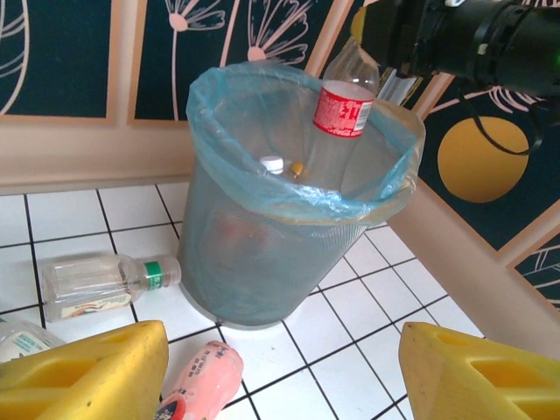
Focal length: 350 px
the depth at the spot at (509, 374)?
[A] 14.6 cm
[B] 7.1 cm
[B] 7.1 cm
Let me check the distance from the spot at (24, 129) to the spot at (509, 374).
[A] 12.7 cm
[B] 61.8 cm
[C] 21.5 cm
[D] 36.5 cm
[B] 61.8 cm
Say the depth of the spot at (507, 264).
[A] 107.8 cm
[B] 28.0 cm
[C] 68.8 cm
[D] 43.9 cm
[C] 68.8 cm
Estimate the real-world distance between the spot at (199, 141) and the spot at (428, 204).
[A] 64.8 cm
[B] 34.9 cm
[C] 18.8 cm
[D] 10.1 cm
[A] 64.8 cm
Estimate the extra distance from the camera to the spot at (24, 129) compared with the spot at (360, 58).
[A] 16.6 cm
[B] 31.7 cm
[A] 16.6 cm
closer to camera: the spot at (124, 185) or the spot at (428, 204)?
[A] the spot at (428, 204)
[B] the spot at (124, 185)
[B] the spot at (124, 185)
